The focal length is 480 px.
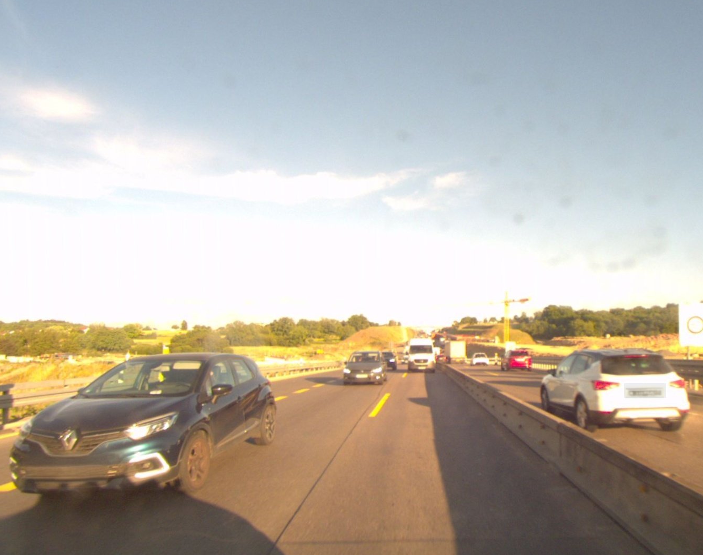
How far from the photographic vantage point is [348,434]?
30.5 ft

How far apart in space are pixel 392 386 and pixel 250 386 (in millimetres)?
14666

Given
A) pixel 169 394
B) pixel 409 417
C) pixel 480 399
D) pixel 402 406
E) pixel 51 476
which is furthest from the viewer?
pixel 402 406

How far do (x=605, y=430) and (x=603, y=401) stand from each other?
0.45 metres

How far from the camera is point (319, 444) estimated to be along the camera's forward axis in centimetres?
837

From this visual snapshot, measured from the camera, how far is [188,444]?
5.22 m

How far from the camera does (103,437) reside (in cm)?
488

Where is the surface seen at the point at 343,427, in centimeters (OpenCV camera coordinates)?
(-15, 325, 1010)

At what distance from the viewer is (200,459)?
5.51m

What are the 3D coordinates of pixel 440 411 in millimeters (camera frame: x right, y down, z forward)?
(2474, 3706, 12715)

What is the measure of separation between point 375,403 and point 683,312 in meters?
12.5

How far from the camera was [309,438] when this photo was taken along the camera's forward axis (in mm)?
9068

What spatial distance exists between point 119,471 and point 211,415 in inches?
55.2

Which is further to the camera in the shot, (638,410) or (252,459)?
(252,459)

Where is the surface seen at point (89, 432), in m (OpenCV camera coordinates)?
(-2.61, 1.58, 5.03)

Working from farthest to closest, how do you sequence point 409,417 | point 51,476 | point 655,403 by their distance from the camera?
point 409,417, point 655,403, point 51,476

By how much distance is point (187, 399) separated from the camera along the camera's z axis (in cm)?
598

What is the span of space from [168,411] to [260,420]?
7.10ft

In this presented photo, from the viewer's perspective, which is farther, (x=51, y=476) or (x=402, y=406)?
(x=402, y=406)

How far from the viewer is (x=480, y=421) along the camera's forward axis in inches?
427

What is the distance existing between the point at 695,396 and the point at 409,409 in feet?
26.6

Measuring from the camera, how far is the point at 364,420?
11085 mm

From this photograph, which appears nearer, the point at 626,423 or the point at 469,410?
the point at 626,423
